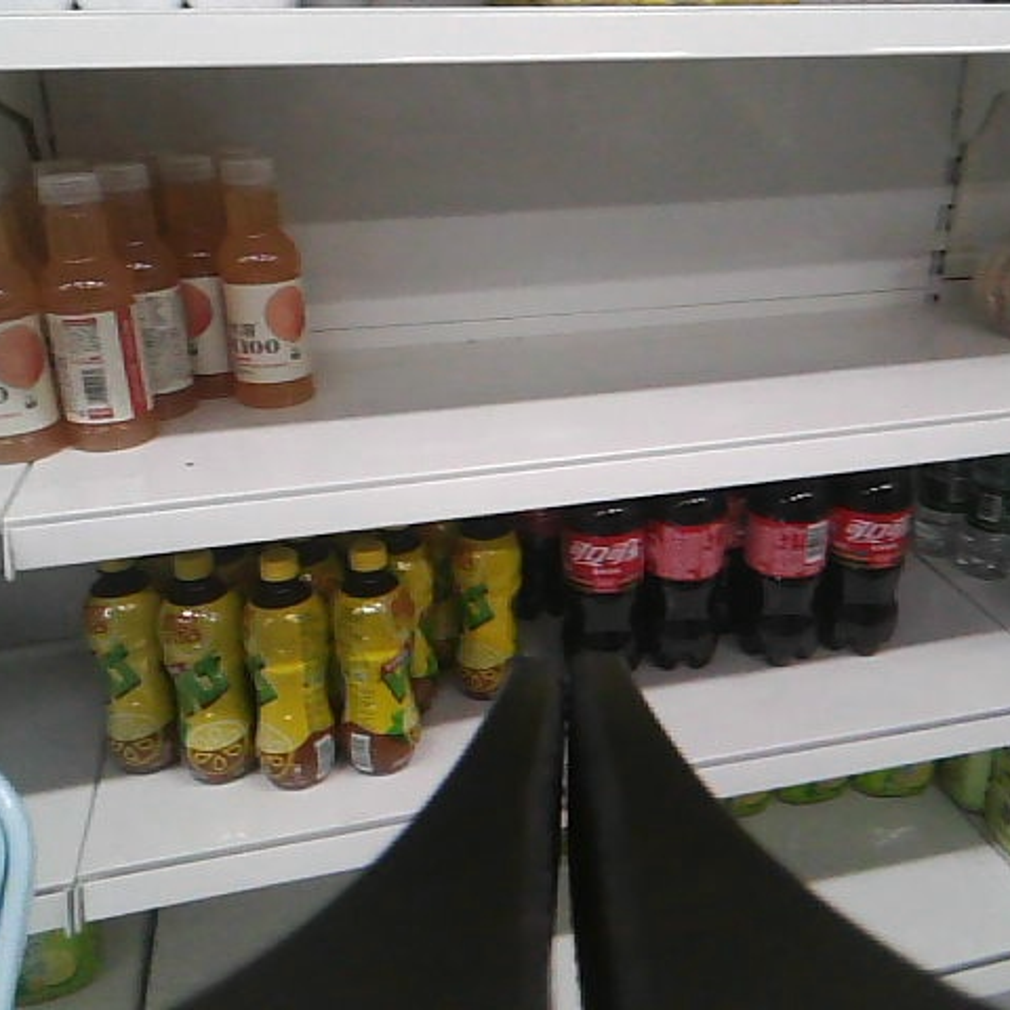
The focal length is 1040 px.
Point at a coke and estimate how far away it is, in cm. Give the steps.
Pixel: (870, 514)
Edge pixels: (830, 554), (901, 565)
Span in the image = sqrt((901 - 830)^2 + (565 - 554)^2) = 72 px
Actual span: about 6.9 cm
Distance = focal length * actual span / span in the image = 1040 * 6.9 / 72 = 99.7 cm
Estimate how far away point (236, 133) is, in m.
0.932
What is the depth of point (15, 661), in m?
1.042
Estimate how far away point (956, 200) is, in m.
1.116
